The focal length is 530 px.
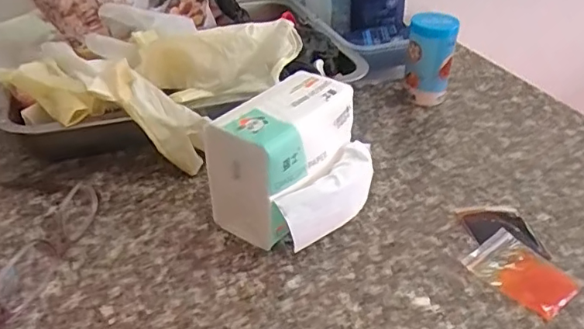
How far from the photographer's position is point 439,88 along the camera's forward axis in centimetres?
57.7

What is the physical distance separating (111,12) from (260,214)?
275mm

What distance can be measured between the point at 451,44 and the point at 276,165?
0.924ft

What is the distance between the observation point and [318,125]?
0.39 meters

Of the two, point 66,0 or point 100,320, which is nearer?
point 100,320

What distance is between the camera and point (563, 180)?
47.4cm

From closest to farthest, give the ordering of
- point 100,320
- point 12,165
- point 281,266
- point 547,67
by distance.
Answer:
point 100,320 < point 281,266 < point 12,165 < point 547,67

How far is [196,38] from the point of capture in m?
0.47

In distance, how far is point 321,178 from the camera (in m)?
0.39

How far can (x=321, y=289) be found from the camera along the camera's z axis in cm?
36.6

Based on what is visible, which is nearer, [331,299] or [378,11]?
[331,299]

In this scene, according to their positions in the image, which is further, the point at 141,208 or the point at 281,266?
the point at 141,208

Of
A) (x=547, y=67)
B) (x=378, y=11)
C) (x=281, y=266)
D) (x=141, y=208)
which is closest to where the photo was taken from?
(x=281, y=266)

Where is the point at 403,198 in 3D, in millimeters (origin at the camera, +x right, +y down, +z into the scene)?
(94, 28, 450)

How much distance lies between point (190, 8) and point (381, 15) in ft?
0.79

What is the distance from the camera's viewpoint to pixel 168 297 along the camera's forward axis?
35.9cm

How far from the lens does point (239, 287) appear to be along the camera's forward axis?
1.201ft

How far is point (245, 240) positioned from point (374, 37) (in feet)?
1.12

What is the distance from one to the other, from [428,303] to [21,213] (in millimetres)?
320

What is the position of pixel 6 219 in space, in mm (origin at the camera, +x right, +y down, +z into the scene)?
(-225, 44, 421)

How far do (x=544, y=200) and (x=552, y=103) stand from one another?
0.613 feet

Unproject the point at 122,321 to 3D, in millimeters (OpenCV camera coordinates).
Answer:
(-108, 100, 341)

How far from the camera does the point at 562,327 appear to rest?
1.121ft
